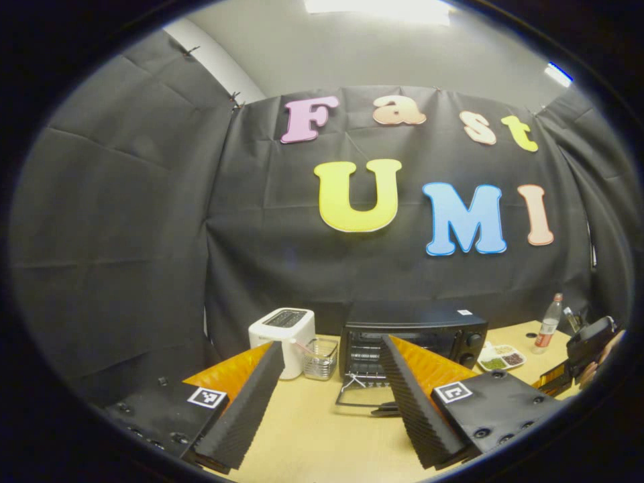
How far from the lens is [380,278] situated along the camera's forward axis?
2.518 ft

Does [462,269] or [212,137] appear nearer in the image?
[462,269]

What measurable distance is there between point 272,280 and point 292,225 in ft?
0.887

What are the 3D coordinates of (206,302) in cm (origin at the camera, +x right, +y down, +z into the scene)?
(-54.4, 31.9, 86.7)

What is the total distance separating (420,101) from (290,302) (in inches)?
51.93

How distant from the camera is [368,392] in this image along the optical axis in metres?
0.383

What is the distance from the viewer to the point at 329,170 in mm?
860

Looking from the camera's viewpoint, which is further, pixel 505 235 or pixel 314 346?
pixel 505 235

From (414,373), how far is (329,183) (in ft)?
2.748

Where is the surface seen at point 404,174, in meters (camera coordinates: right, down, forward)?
(0.339, -0.313, 0.798)

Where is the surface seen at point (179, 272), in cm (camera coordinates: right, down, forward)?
(-55.3, 13.3, 69.3)

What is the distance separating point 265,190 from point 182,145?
0.493 metres

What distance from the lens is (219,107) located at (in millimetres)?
963

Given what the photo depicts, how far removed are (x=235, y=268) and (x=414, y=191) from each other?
0.841 meters

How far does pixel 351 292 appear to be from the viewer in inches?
30.91

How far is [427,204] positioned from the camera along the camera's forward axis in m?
0.759

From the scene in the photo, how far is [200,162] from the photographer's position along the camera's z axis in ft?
2.750

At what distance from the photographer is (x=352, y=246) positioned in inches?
31.60

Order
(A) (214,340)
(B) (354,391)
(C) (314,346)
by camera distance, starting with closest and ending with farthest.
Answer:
(B) (354,391) < (C) (314,346) < (A) (214,340)

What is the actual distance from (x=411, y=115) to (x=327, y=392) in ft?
4.242

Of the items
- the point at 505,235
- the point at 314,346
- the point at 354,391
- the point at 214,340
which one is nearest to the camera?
the point at 354,391

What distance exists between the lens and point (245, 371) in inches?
3.72
